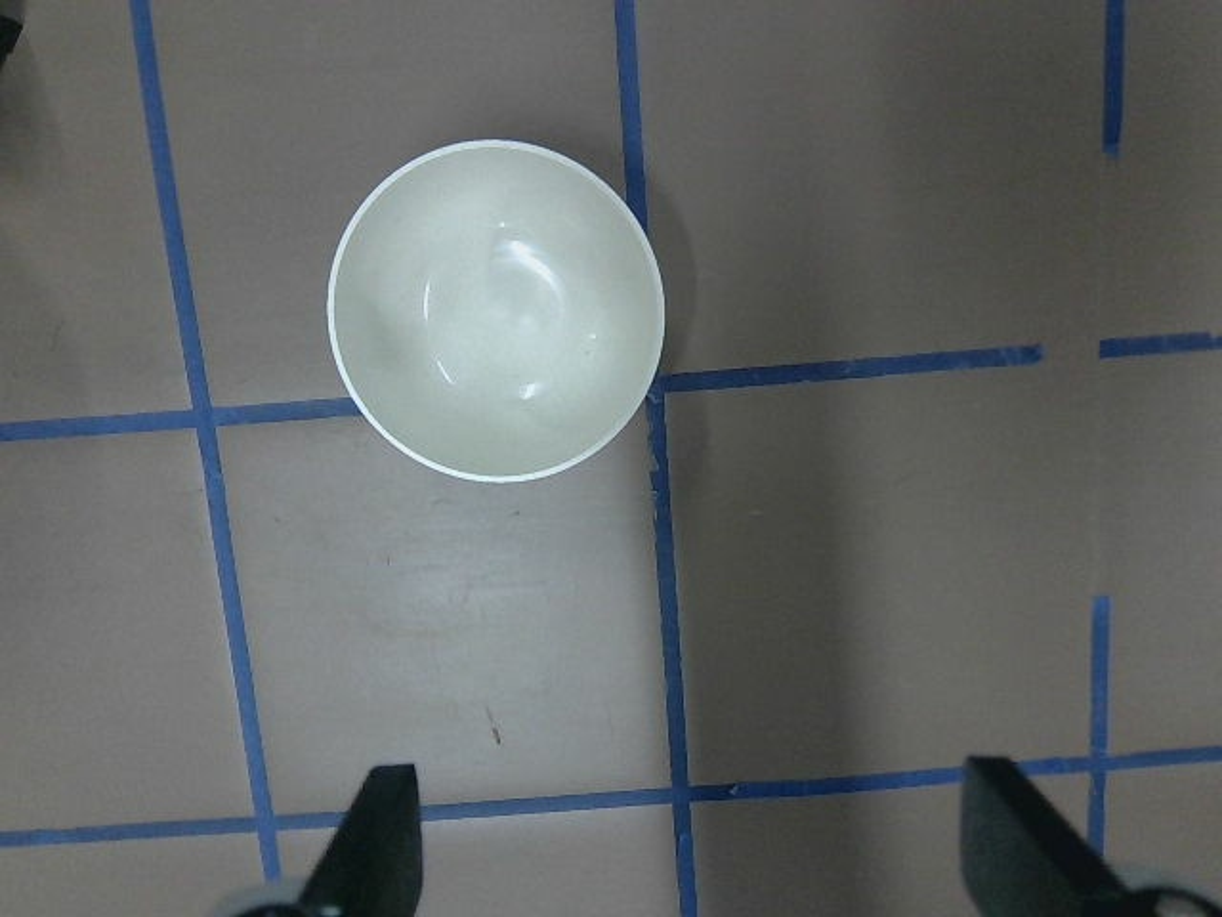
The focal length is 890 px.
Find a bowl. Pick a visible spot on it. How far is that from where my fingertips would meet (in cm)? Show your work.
Where the fingertips would meet: pixel (684, 780), depth ≈ 16.0 cm
Bowl: pixel (493, 295), depth ≈ 45.7 cm
Ahead = object depth - fingertip depth = 45.7 - 16.0 = 29.7 cm
Right of the fingertips ≈ -7.6 cm
Down from the fingertips ≈ -14.4 cm
Total distance = √(ahead² + right² + down²) = √(29.7² + (-7.6)² + (-14.4)²) = 33.9 cm
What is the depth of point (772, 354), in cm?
46.8
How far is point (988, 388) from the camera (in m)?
0.47
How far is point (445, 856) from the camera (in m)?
0.52
